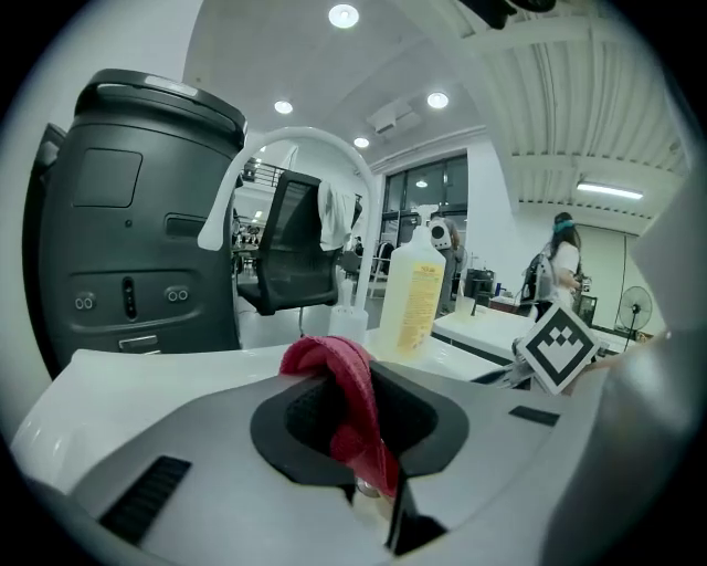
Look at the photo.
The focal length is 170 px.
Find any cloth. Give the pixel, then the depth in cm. (x=356, y=397), 8.4 cm
